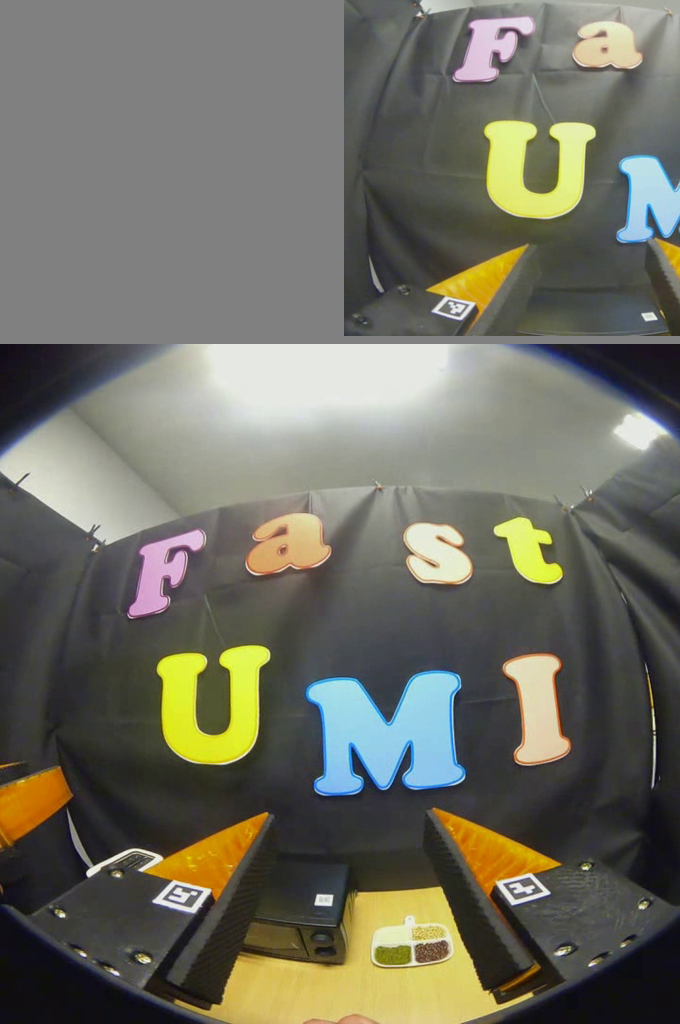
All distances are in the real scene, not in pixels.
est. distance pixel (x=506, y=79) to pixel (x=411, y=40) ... 22 in
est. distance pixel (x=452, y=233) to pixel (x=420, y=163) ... 12 in
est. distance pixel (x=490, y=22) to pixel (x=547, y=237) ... 38 in
